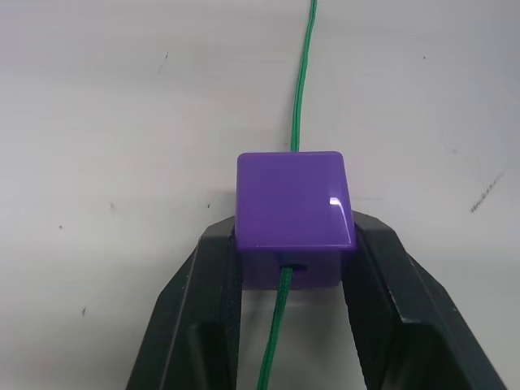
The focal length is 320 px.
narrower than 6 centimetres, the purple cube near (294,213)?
yes
